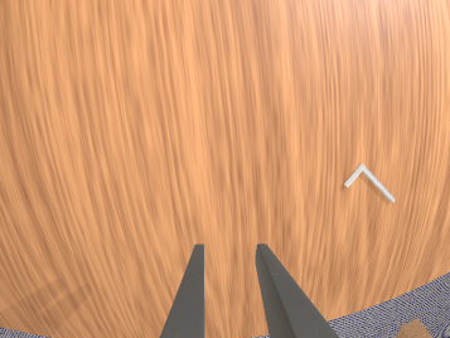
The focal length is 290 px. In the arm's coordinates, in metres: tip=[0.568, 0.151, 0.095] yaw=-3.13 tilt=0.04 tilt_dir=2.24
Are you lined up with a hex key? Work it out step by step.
Hex key: at (372, 179)
Going straight down, the gripper lands at: (214, 160)
Gap right in the picture ≈ 0.118 m
Gap up in the picture ≈ -0.015 m
Picture right, in the arm's axes = (cos(yaw), sin(yaw)) = (cos(-3.13), sin(-3.13)) = (-1.000, -0.012)
Picture up, in the arm's axes = (-sin(yaw), cos(yaw)) = (0.012, -1.000)
Move = gap right * picture right + gap up * picture up = 0.118 * (-1.000, -0.012) + (-0.015) * (0.012, -1.000) = (-0.118, 0.014) m
Goal = tip + move = (0.568, 0.151) + (-0.118, 0.014) = (0.450, 0.165) m
Length of the move = sqrt((-0.118)^2 + 0.014^2) = 0.119 m
Lined up (within 0.02 m)? 0.119 >= 0.02, so no
